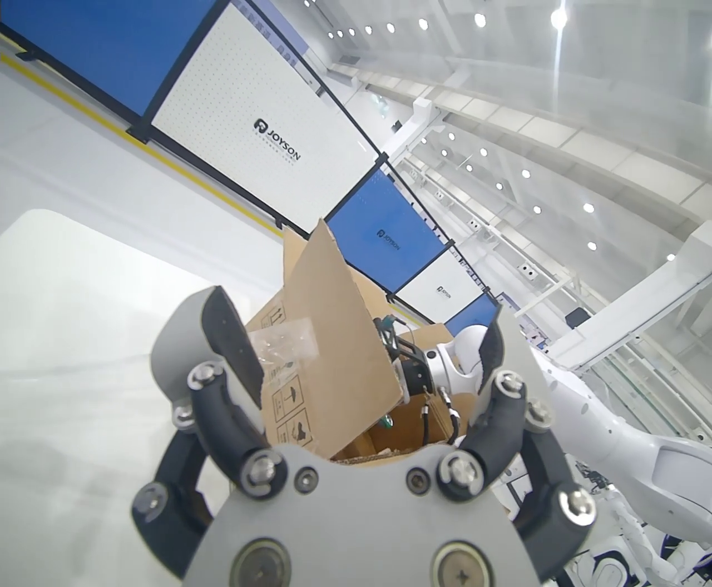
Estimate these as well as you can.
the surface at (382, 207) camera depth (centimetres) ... 273
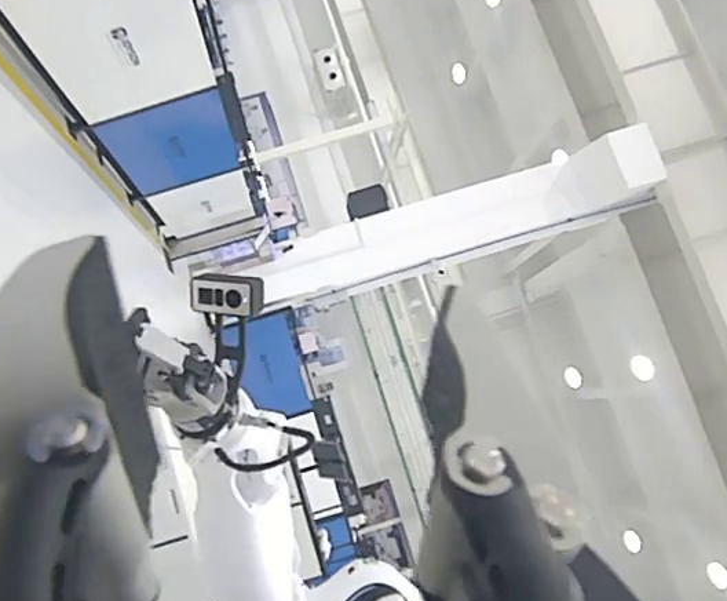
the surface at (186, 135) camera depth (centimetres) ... 472
